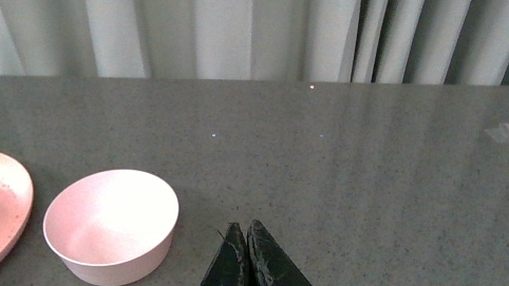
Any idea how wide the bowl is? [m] about 0.123 m
